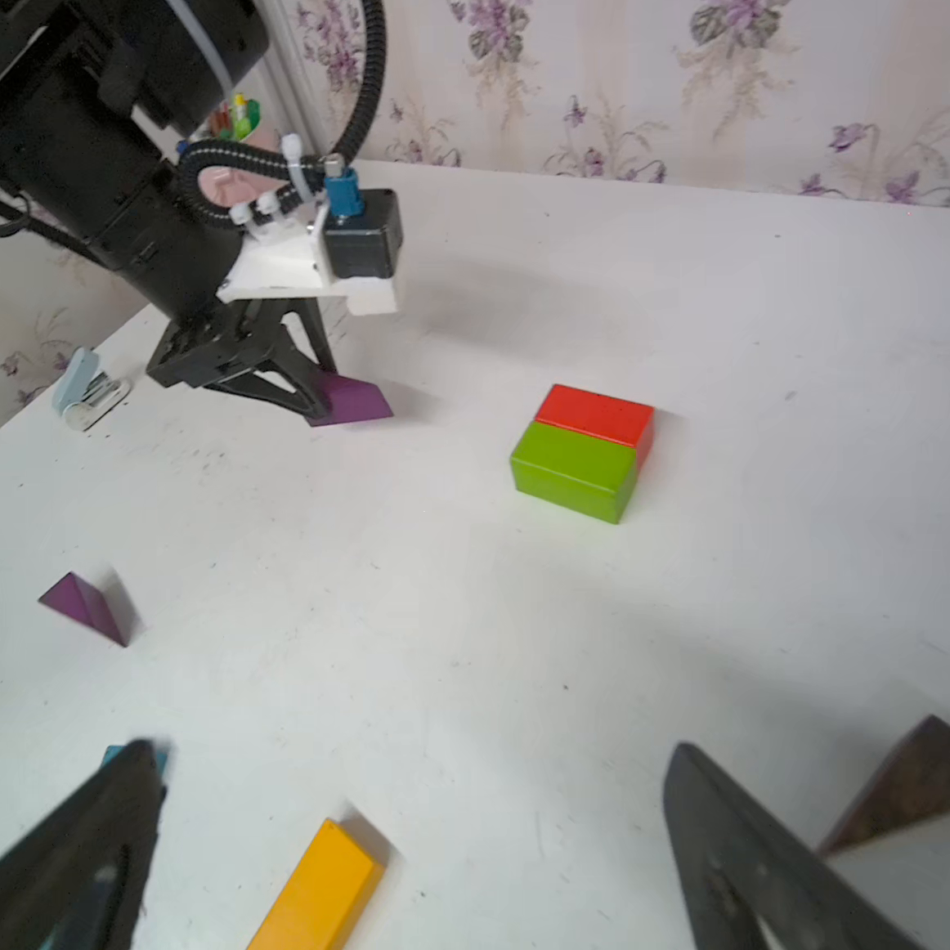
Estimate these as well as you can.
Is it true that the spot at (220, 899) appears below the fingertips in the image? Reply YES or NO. YES
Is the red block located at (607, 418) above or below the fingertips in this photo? above
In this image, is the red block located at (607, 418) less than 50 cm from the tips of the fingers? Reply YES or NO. YES
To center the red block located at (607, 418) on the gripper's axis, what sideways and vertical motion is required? right 11.3 cm, down 2.8 cm
